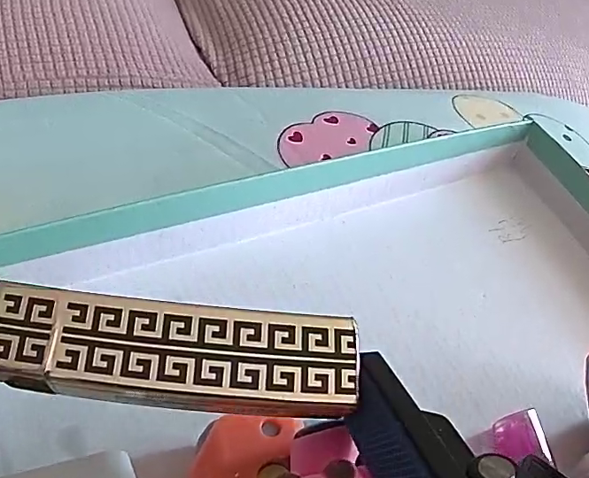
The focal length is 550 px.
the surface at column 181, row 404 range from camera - 4.1 inches
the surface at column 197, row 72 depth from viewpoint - 14.3 inches
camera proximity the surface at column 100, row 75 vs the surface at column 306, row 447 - the surface at column 306, row 447
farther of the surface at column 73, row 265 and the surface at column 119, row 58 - the surface at column 119, row 58
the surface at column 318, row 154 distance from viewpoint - 10.2 inches
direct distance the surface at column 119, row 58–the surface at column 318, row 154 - 6.2 inches
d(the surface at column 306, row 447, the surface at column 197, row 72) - 11.8 inches
